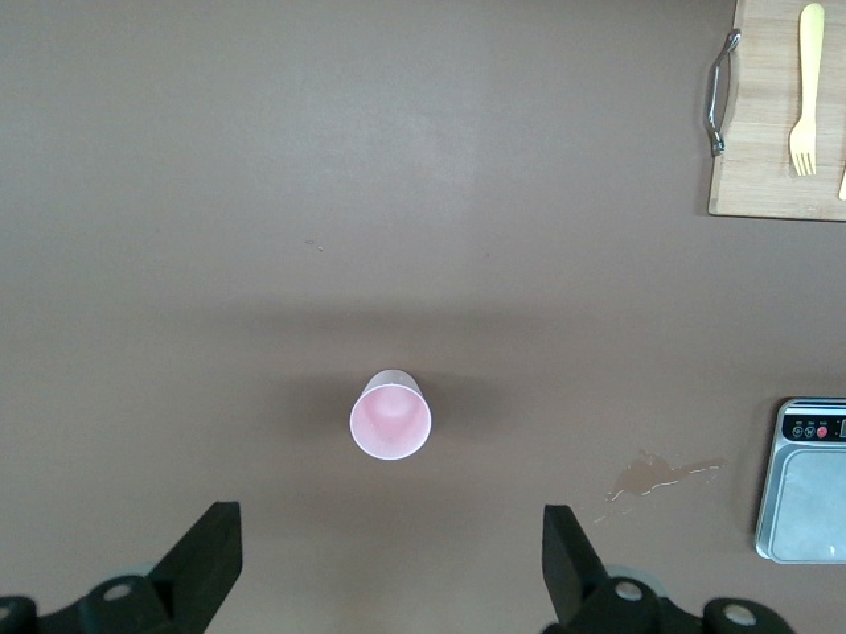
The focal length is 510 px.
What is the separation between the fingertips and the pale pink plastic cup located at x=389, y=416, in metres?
The pale pink plastic cup located at x=389, y=416 is 0.387 m away.

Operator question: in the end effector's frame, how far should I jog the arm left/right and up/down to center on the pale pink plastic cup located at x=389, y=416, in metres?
To line the gripper up with the pale pink plastic cup located at x=389, y=416 in its own frame, it should move 0.031 m left and 0.072 m down.

